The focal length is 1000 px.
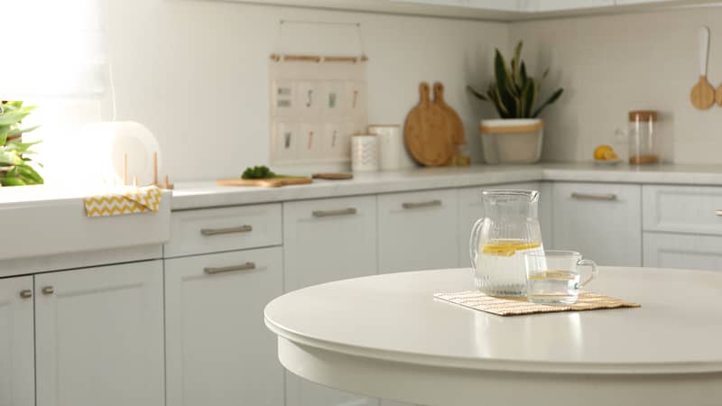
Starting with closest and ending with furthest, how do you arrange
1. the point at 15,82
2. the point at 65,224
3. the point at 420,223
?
1. the point at 65,224
2. the point at 15,82
3. the point at 420,223

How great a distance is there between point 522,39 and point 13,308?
10.4 feet

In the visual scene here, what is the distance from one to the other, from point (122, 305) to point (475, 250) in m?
1.42

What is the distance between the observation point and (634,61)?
4605mm

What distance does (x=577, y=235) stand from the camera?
4105 mm

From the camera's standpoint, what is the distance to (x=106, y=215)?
2.74 m

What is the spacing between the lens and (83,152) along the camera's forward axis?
3297 millimetres

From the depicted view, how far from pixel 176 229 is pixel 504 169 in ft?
5.89

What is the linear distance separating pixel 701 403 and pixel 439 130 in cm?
352

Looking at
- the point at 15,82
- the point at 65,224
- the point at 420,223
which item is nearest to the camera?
the point at 65,224

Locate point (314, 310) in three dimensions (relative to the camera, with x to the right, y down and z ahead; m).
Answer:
(-0.08, 0.17, 1.62)

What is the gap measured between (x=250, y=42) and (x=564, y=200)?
143cm

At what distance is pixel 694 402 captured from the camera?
1254 mm

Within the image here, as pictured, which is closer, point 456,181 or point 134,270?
point 134,270

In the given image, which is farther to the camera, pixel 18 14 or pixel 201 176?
pixel 201 176

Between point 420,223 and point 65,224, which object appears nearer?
point 65,224

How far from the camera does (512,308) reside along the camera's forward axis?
159 centimetres

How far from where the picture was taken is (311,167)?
4219 mm

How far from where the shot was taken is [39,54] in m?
3.21

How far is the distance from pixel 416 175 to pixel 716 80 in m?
1.44

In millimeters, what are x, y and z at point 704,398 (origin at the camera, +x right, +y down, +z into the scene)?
(429, 244, 1250)

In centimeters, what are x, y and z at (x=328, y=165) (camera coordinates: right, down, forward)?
(-14, -16, 430)

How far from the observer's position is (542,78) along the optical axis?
4.92m
